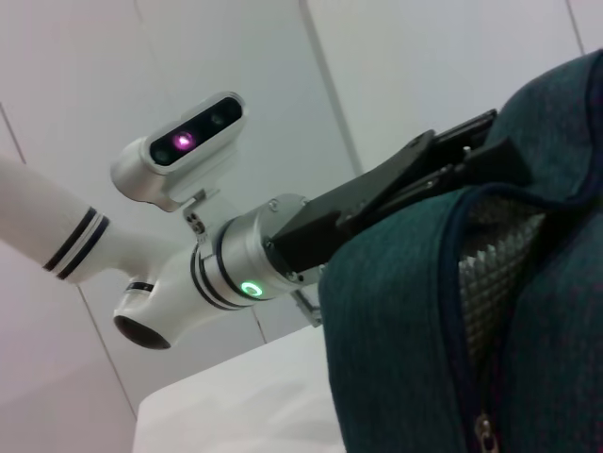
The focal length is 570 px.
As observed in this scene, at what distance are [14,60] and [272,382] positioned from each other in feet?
2.731

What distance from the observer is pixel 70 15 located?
1069 mm

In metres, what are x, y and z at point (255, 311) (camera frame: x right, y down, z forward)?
(-0.110, 0.177, 1.212)

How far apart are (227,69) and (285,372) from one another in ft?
2.361

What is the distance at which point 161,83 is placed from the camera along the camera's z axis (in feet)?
3.646

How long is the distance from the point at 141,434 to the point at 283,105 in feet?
2.472

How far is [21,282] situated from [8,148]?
26.2 cm

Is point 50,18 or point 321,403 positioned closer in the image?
point 321,403

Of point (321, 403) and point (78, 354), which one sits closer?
point (321, 403)

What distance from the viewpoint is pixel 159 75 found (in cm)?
110.9

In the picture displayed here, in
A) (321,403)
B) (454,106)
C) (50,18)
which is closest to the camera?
(321,403)

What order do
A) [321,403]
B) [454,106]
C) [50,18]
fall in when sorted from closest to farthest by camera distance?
[321,403], [454,106], [50,18]

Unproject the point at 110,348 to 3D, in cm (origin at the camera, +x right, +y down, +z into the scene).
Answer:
(-40.6, 24.8, 118.7)

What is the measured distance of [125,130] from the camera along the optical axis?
1107 mm

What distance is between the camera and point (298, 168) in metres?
1.183

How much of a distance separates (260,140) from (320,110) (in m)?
0.140

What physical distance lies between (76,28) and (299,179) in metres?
0.506

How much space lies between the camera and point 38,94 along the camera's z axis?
107.2 cm

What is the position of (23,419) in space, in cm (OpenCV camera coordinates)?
(-57.8, 38.8, 116.9)

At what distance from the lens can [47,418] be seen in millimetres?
1179

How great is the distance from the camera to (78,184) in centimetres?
110.1

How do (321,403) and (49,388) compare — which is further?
(49,388)

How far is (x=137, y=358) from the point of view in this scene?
1200mm
